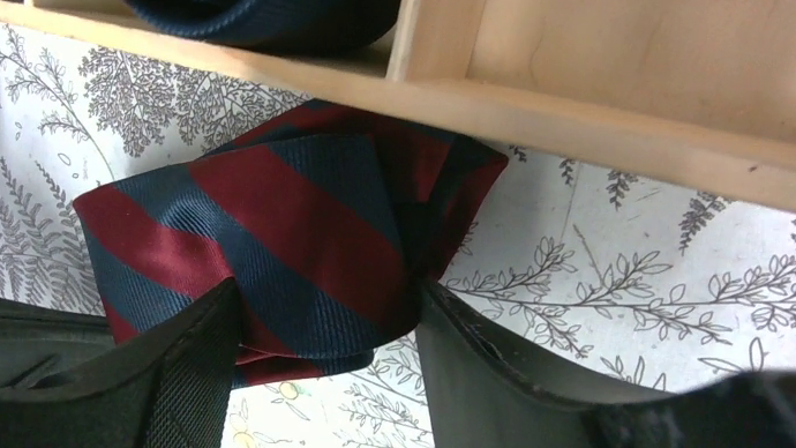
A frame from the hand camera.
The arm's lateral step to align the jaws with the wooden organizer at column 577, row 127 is 4.0cm right.
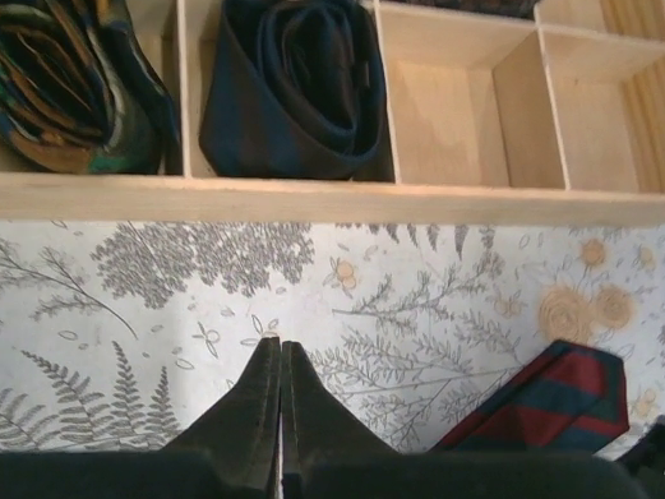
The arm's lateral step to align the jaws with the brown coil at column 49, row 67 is 11.3cm left.
